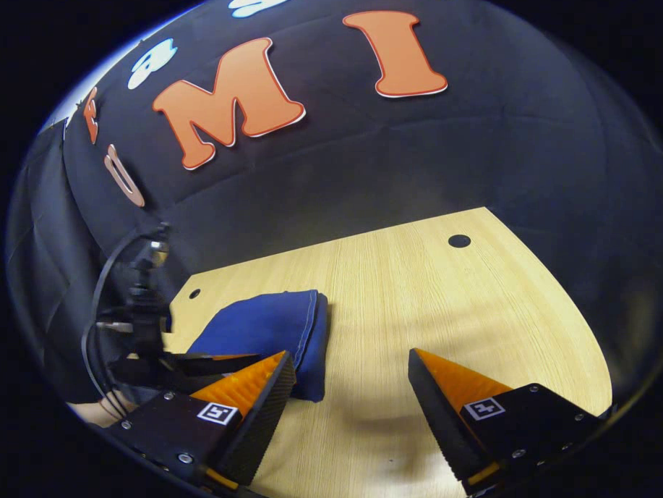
Question: For this image, determine the depth of pixel (371, 145). I need it in mm. A rough figure will do. Don't use digits.
Answer: four hundred seventy-one millimetres

Question: Distance of pixel (511, 287) from the lens (mm)? A rough figure will do. Don't use digits.
Answer: three hundred nineteen millimetres

Question: How far is pixel (523, 210) from where the picture was taken (mm)? A rough figure will do. Don't use digits.
Answer: five hundred three millimetres

Question: What's the distance from my viewpoint to pixel (403, 326) (mm)? A rough figure will do. Don't use digits.
Answer: three hundred forty-five millimetres

Question: Compute the depth of pixel (343, 287) in camera coordinates. I need it in mm. A rough figure will do. Don't use digits.
Answer: four hundred ninety millimetres

Question: I need to know if pixel (225, 240) is closer than 400 millimetres to the camera.
Answer: nope

Question: Quick one: depth of pixel (271, 149) (mm)? A rough figure will do. Don't use digits.
Answer: four hundred ninety-four millimetres

